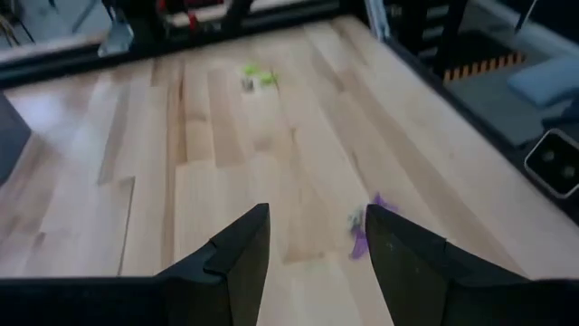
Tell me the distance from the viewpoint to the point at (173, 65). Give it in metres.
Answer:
Approx. 0.471 metres.
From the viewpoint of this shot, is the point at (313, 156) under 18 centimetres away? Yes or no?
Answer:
No.
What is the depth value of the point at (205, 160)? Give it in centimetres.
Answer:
Approx. 31.7 centimetres.
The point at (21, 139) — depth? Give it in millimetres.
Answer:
Approx. 363 millimetres.
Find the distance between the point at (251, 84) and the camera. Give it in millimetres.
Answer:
Approx. 404 millimetres.
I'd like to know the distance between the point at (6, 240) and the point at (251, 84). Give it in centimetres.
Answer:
Approx. 30.8 centimetres.
